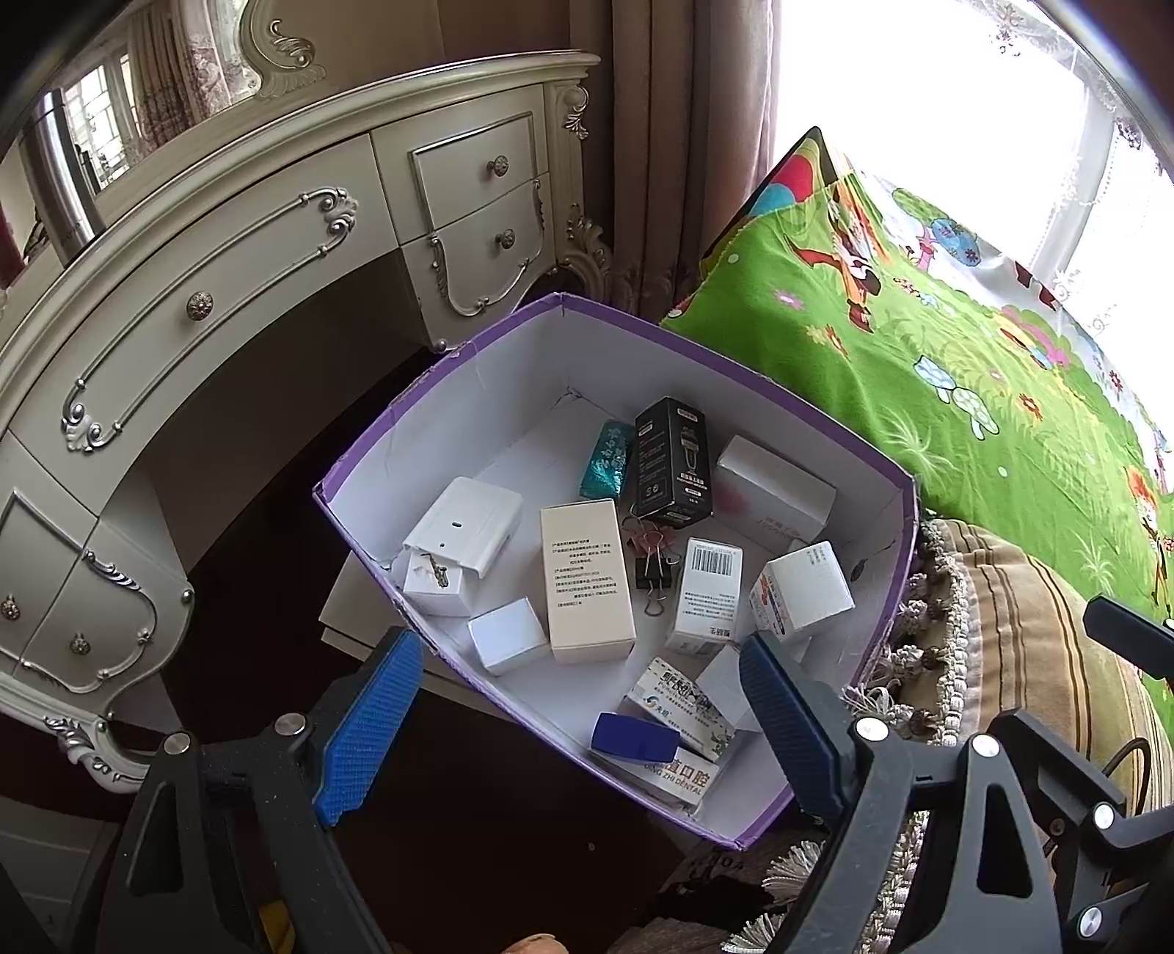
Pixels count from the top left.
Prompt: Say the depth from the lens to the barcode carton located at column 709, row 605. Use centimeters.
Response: The distance between the lens and the barcode carton located at column 709, row 605 is 27.2 cm.

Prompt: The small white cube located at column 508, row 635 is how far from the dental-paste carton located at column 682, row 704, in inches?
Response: In the real scene, the dental-paste carton located at column 682, row 704 and the small white cube located at column 508, row 635 are separated by 4.6 in, point to point.

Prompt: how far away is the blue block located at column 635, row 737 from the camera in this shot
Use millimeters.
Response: The z-distance from the camera to the blue block located at column 635, row 737 is 235 mm.

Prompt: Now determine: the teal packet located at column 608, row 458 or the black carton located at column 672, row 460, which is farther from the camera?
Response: For the teal packet located at column 608, row 458 versus the black carton located at column 672, row 460, the deeper object is the teal packet.

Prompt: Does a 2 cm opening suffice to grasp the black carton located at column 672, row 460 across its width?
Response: no

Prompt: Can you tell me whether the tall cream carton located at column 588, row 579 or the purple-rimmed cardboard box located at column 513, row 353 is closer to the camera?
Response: Weighing the tall cream carton located at column 588, row 579 against the purple-rimmed cardboard box located at column 513, row 353 for camera distance, the nearer is the tall cream carton.

